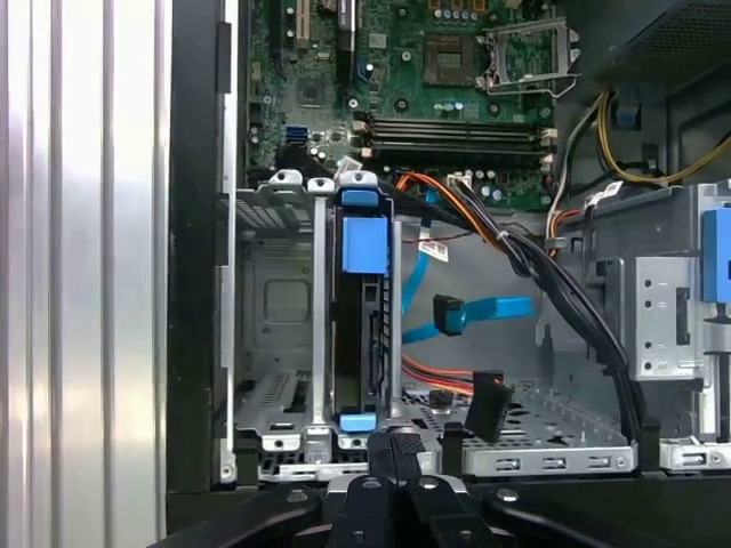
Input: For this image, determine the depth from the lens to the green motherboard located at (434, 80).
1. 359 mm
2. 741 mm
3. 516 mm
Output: 1. 359 mm
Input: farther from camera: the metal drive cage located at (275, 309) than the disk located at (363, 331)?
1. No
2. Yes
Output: 2. Yes
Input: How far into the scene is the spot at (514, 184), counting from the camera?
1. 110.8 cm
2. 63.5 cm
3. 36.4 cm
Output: 3. 36.4 cm
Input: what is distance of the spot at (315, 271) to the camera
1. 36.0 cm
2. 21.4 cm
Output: 2. 21.4 cm
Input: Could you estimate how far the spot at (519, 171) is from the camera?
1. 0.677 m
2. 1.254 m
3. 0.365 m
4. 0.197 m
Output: 3. 0.365 m
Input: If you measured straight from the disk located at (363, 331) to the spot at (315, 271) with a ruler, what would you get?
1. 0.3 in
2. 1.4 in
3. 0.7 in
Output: 2. 1.4 in
